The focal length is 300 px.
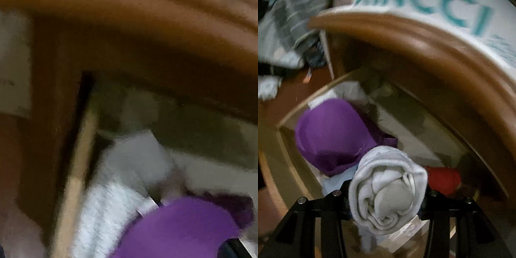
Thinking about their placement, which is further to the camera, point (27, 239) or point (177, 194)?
point (27, 239)

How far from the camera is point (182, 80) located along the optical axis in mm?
164

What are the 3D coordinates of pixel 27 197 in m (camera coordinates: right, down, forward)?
(-0.179, 0.119, 0.503)

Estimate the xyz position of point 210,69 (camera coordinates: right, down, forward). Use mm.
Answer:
(42, -31, 152)

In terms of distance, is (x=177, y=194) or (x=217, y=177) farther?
(x=217, y=177)

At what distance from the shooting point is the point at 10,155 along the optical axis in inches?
20.99

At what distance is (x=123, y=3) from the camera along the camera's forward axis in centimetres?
9.3

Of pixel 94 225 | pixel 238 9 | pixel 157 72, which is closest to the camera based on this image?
pixel 238 9

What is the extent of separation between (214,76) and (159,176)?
0.10 meters

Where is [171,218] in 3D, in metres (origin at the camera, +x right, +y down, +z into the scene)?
(0.028, 0.058, 0.190)

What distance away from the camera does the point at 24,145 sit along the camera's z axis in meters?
0.55

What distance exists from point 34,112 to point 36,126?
0.069ft

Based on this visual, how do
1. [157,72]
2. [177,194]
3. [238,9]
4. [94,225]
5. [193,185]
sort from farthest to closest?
[193,185], [177,194], [94,225], [157,72], [238,9]

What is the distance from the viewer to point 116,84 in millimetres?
339

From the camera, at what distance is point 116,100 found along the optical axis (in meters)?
0.33

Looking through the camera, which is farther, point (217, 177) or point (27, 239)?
point (27, 239)

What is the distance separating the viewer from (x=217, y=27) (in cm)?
9.8

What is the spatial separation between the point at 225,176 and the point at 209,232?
14.5 cm

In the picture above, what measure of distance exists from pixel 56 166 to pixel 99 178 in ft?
0.28

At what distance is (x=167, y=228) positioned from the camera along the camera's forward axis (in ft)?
0.61

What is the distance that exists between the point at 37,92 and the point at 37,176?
371mm

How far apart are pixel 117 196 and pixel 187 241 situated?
0.184 ft

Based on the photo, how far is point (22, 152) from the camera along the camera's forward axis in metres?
0.54
